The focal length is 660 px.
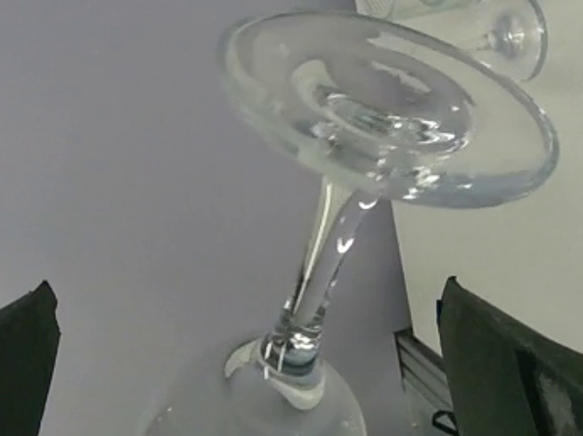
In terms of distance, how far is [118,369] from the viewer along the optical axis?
0.84 meters

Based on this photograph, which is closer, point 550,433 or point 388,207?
point 550,433

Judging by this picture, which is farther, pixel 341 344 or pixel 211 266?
pixel 341 344

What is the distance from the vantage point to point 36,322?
13.3 centimetres

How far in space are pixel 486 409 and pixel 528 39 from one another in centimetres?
41.3

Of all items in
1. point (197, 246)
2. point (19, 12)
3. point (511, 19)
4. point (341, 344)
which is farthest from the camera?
point (341, 344)

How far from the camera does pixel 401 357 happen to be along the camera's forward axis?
3.051 feet

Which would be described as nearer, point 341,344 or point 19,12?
point 19,12

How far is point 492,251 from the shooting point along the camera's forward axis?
613mm

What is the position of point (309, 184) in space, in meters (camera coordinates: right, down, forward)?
(0.022, -0.044, 0.859)

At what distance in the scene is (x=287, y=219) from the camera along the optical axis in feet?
2.83

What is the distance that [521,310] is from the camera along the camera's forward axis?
0.59m

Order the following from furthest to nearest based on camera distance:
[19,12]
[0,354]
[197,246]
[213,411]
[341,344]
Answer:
1. [341,344]
2. [197,246]
3. [19,12]
4. [213,411]
5. [0,354]

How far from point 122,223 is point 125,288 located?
84mm

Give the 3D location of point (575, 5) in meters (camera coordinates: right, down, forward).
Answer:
(0.182, -0.136, 0.426)

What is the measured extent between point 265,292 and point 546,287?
16.24 inches

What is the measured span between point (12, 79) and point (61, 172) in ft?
0.39

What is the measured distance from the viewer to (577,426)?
0.08m

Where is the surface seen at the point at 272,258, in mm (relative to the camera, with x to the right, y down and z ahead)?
(-26, 53, 866)

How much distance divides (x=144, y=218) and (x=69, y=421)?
28.1 cm

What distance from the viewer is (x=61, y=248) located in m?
0.80

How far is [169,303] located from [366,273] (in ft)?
0.88

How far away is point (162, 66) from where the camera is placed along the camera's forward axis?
78.6 cm
